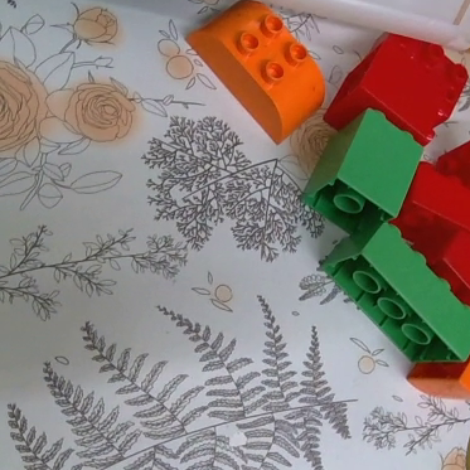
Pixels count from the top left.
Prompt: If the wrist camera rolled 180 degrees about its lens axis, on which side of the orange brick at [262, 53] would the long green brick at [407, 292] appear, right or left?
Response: Left.

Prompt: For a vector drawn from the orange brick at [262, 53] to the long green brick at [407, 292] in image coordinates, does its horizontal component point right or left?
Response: Right.

